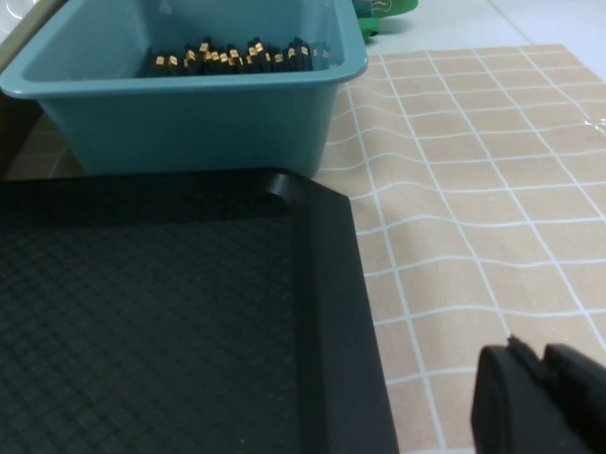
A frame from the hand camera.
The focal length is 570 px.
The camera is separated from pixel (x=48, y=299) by 33.4 cm.
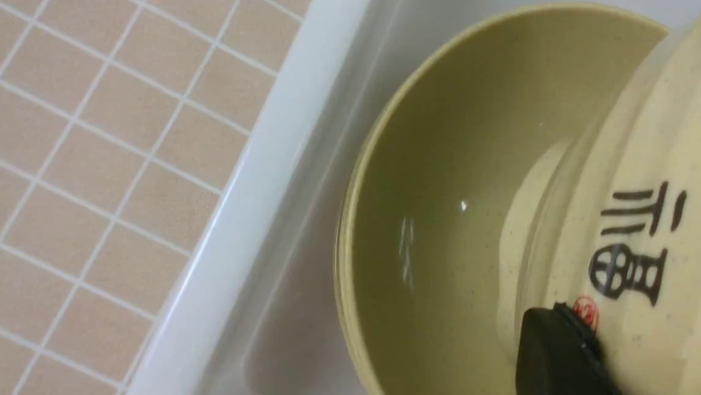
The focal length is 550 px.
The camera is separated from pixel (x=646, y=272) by 9.0 cm.
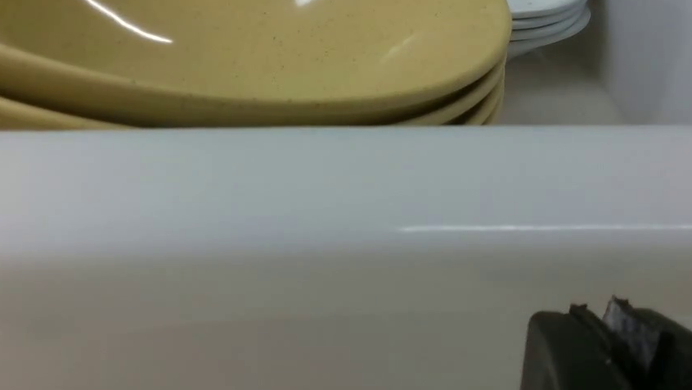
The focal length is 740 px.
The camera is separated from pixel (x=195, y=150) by 12.8 cm.
